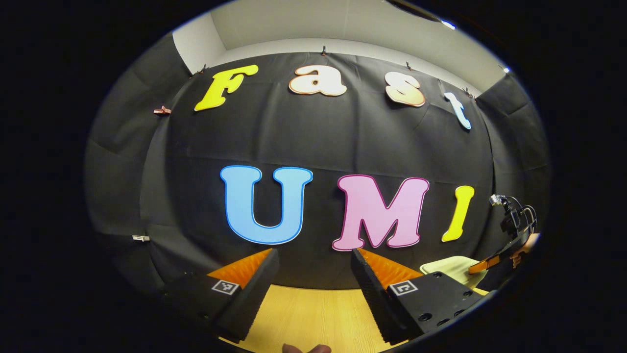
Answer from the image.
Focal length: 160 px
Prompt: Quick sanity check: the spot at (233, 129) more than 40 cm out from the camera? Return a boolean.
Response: True

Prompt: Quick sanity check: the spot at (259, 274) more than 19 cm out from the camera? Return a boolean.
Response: False

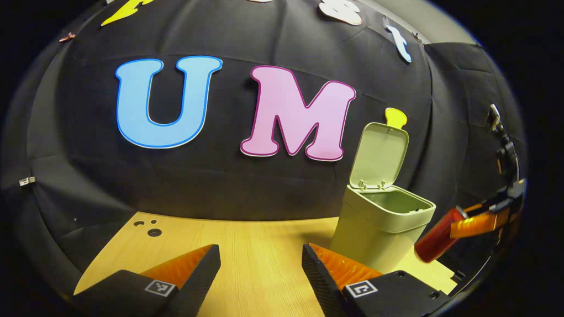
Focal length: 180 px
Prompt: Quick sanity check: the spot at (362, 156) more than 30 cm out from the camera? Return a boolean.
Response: True

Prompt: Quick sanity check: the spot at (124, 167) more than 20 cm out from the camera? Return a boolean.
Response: True

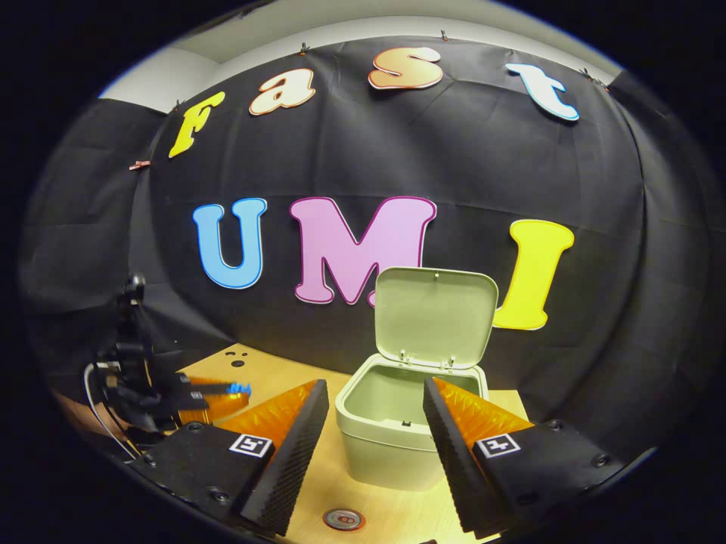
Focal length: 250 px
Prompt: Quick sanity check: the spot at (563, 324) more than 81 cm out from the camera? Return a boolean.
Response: False

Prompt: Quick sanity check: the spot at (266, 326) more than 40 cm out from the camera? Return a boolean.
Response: True

